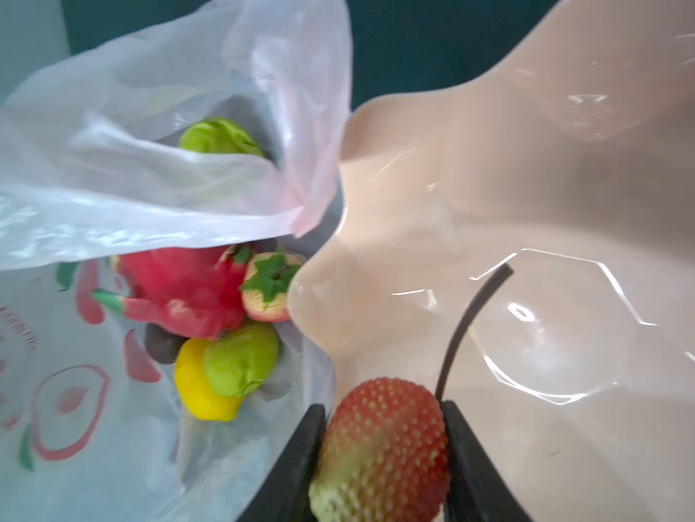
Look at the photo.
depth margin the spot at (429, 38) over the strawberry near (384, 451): 10 cm
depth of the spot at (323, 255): 16 cm
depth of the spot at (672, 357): 12 cm
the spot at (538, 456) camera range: 15 cm
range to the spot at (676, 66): 8 cm
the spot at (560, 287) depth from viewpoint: 14 cm
